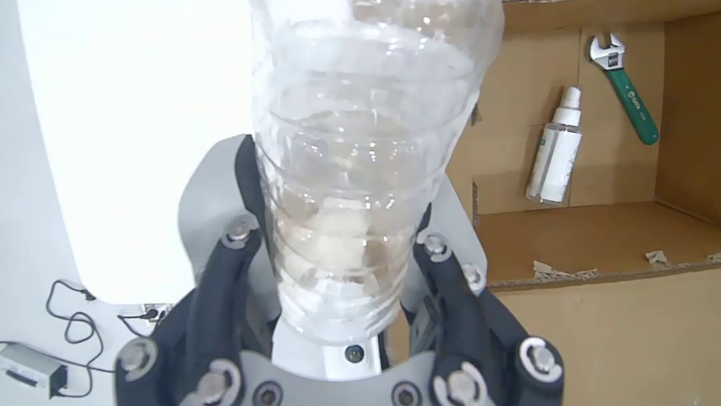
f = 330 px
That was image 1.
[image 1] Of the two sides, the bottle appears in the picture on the right.
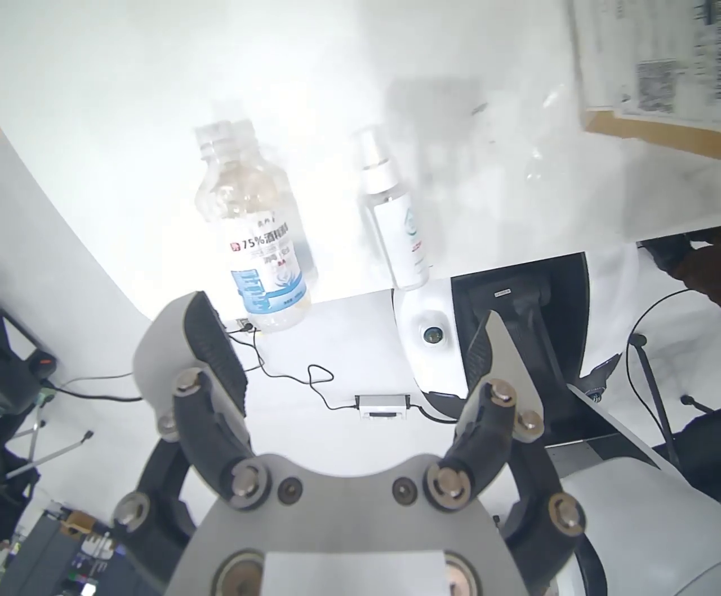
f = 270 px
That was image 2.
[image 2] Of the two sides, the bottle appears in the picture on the left.
